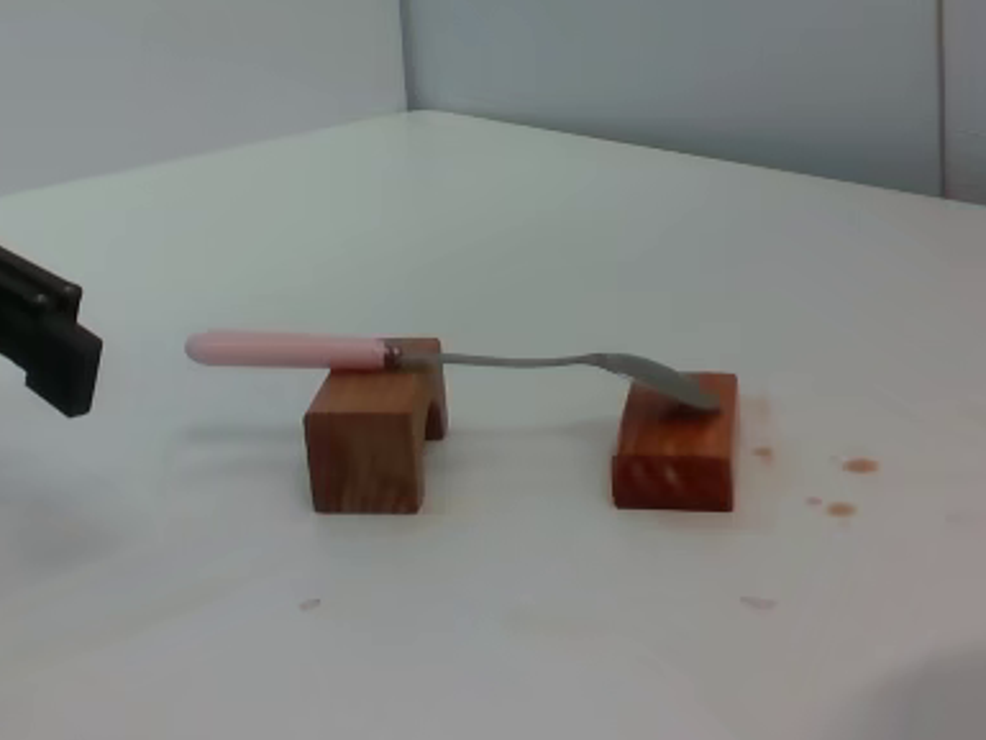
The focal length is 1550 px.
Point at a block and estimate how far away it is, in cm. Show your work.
Location: (674, 457)
Edges: (618, 442), (736, 442)
Apparent size = 736 - 618 = 118 px
True size ≈ 3.0 cm
Depth = focal length · true size / apparent size = 1550 · 3.0 / 118 = 39.4 cm
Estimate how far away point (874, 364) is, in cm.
50.2
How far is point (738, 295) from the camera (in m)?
0.58
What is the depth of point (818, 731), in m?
0.31
